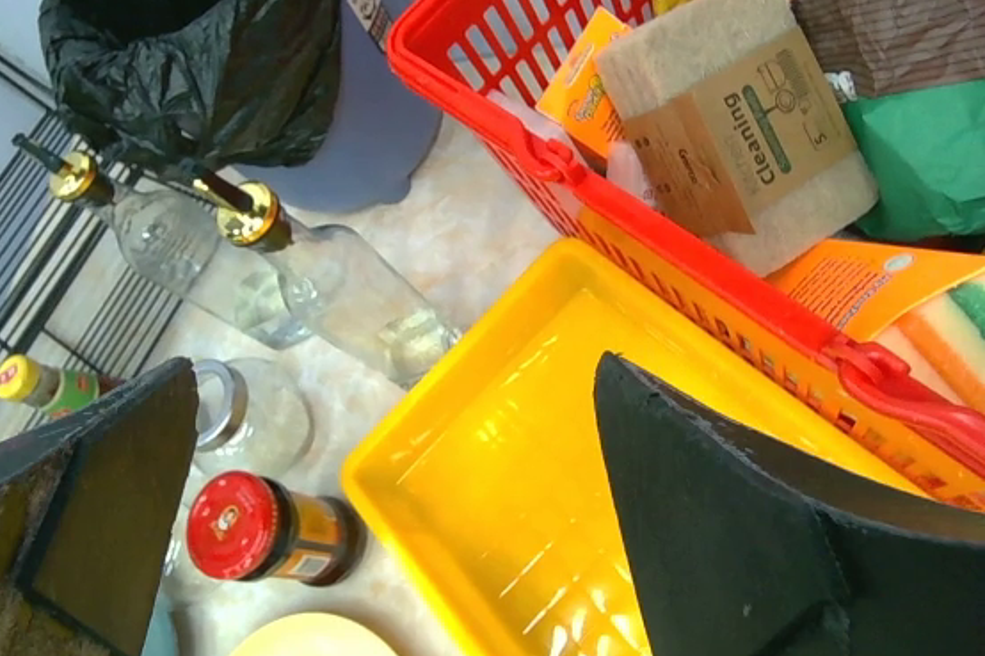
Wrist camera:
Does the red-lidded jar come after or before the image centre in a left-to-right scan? Before.
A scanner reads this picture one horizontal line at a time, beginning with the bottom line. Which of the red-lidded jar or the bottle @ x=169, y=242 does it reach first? The red-lidded jar.
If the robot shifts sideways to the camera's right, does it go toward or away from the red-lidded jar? Away from.
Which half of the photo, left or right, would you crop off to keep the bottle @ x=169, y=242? Right.
